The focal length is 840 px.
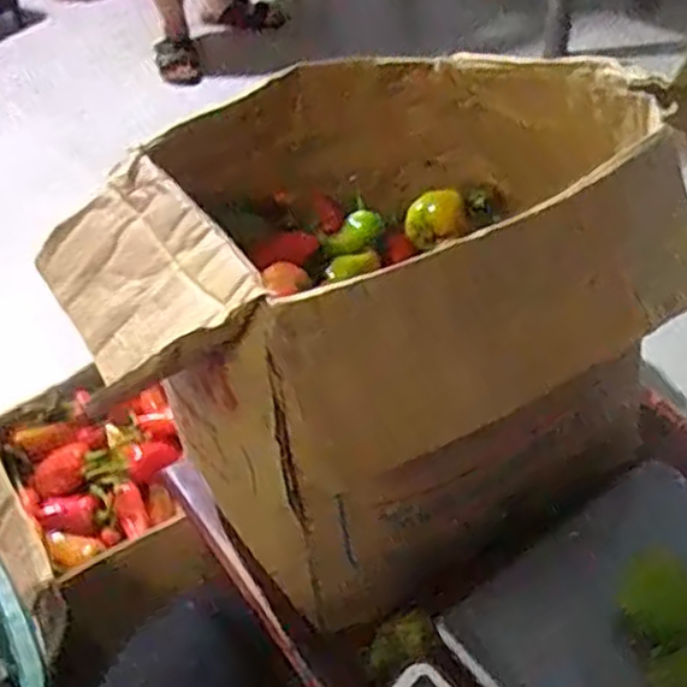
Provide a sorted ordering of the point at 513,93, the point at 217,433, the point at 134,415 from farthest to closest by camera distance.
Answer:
1. the point at 134,415
2. the point at 513,93
3. the point at 217,433

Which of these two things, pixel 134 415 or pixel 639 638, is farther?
pixel 134 415

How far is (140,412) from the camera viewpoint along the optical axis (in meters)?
1.022

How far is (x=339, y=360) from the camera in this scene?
1.631 feet

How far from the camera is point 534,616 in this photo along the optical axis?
0.558 m

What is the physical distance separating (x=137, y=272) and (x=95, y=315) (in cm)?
4.4

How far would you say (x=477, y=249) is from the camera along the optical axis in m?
0.490

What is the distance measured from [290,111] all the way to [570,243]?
0.999 ft

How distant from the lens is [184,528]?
3.111 ft

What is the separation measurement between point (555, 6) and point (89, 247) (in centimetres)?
193.6

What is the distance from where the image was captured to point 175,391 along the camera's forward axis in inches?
24.38

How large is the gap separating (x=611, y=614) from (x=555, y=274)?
8.72 inches

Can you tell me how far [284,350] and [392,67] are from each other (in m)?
0.370

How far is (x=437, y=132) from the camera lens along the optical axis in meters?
0.776

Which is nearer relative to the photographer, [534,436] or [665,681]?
[665,681]

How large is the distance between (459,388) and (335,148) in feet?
1.034

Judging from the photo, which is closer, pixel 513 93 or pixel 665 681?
pixel 665 681

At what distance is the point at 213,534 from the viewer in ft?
2.459

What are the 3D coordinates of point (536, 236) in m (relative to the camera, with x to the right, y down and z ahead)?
(0.118, -0.066, 0.512)

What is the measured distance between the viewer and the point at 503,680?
548 millimetres

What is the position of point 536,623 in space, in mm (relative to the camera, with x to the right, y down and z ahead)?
(127, 185, 556)

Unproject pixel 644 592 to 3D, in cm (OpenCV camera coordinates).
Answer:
(19.4, 16.0, 54.1)

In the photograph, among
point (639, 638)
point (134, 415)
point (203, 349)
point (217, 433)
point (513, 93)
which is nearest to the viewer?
point (203, 349)
